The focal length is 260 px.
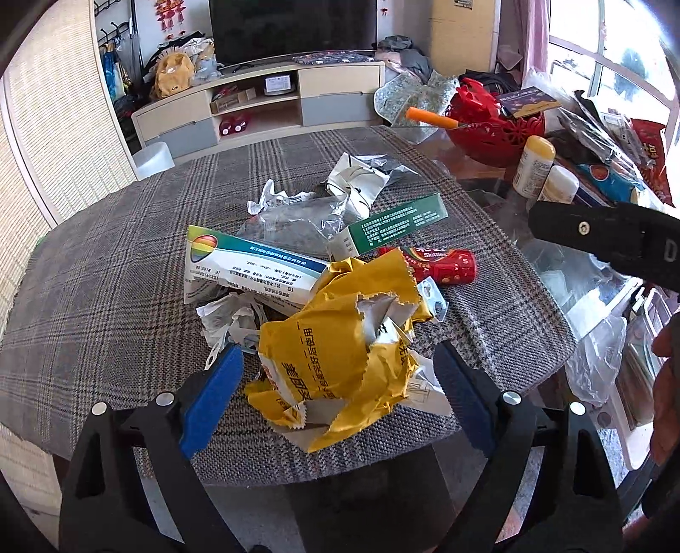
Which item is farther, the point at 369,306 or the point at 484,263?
the point at 484,263

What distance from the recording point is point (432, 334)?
0.200 m

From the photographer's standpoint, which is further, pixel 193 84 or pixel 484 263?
pixel 193 84

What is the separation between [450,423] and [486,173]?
41.7 cm

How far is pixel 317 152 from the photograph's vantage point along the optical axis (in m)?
0.410

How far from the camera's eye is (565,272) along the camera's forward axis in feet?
0.926

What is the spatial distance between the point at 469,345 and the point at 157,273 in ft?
1.082

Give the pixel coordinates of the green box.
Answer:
[395,225]

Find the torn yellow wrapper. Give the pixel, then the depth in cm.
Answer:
(340, 353), 10.8 cm

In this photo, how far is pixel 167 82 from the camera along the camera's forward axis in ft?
2.900

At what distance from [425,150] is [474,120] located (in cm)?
11.6

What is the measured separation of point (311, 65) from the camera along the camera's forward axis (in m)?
1.044

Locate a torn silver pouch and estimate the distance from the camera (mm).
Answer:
[362, 178], 283 mm

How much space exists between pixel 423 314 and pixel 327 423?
82mm

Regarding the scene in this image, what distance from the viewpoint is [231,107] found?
1.163 metres

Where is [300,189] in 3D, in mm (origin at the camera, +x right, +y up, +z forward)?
(-54, 112, 334)

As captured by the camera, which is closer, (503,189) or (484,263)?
(484,263)

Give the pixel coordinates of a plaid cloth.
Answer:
(106, 276)

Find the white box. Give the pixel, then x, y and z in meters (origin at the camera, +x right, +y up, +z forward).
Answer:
[246,268], at (-0.065, 0.004, 0.172)

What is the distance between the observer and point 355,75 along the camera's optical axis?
112.9 centimetres

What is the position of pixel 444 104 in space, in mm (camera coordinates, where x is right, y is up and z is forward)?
(557, 917, 1114)

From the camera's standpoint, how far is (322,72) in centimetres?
108.4

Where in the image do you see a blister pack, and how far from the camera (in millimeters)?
[433, 299], 191 millimeters
